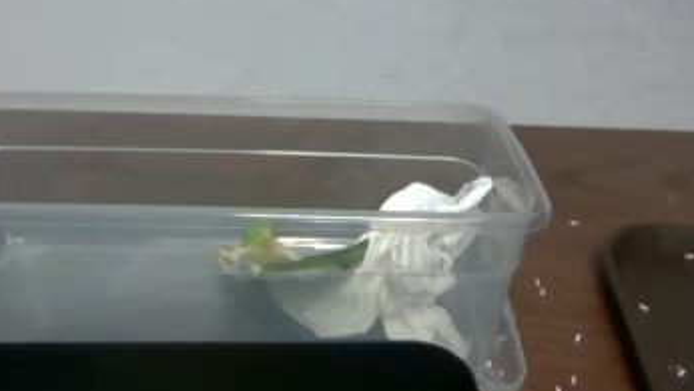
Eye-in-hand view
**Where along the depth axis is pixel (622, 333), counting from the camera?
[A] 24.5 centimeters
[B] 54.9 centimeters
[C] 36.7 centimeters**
C

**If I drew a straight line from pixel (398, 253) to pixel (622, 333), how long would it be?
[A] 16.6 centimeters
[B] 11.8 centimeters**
A

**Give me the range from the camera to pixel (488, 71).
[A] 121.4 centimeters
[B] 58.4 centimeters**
B

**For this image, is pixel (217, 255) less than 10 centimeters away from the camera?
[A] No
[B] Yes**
A

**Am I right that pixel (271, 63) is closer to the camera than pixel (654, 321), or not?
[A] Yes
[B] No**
B

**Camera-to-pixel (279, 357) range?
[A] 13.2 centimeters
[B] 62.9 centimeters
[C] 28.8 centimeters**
C

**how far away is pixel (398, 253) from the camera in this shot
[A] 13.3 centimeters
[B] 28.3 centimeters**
B

